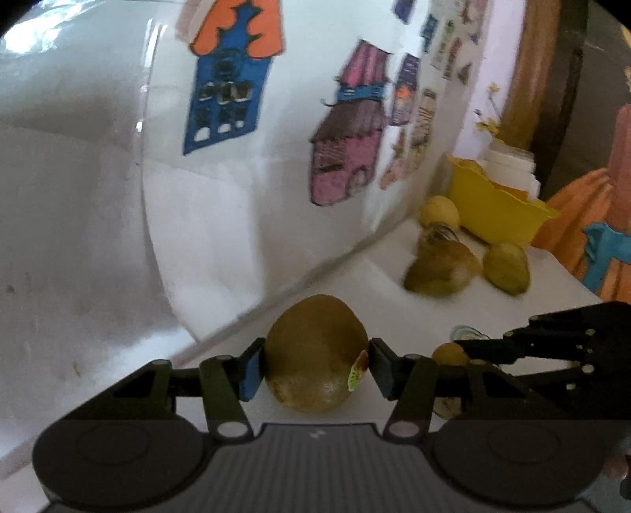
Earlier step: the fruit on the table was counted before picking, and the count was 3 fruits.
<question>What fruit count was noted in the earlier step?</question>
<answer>3 fruits</answer>
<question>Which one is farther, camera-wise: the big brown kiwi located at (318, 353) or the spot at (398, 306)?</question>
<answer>spot at (398, 306)</answer>
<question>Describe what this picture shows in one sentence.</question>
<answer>A black gripper holds a brown fruit with a small sticker over a white surface, with more fruit, a yellow container and colourful drawings of houses behind it.</answer>
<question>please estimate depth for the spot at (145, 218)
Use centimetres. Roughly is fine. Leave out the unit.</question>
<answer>10</answer>
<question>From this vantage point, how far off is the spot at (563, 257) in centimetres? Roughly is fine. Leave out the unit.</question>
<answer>62</answer>
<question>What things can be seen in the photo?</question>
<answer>A black gripper, several fruits, a yellow container, a white jar and drawings of colourful houses.</answer>
